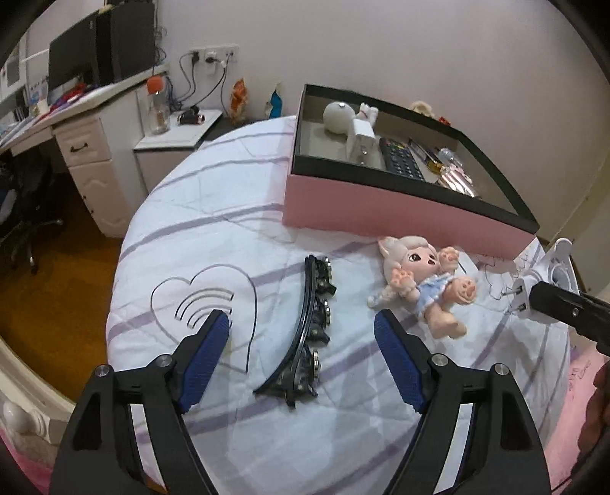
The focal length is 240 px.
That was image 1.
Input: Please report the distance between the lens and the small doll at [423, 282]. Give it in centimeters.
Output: 12.8 centimetres
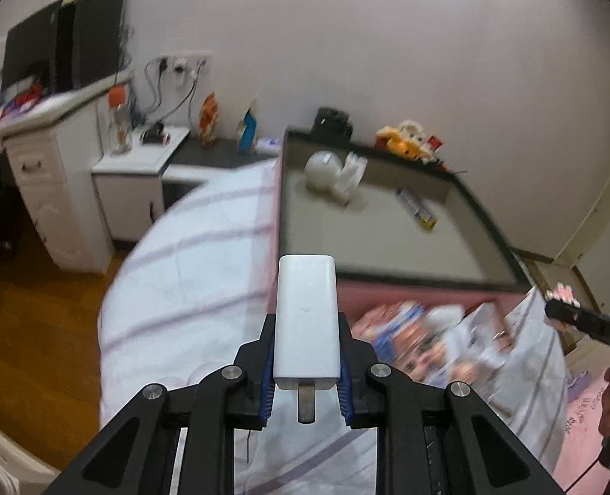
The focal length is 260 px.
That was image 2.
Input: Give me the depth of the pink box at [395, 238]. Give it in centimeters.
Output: 29.6 centimetres
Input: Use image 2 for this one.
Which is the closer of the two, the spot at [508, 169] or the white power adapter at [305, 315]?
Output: the white power adapter at [305, 315]
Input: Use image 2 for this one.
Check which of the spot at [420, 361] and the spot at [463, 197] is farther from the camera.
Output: the spot at [463, 197]
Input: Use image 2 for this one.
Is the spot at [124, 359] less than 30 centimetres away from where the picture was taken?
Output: yes
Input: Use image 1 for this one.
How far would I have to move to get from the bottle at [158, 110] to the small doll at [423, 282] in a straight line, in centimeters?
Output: 106.6 centimetres
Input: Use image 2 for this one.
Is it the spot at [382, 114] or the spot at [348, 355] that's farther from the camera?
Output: the spot at [382, 114]
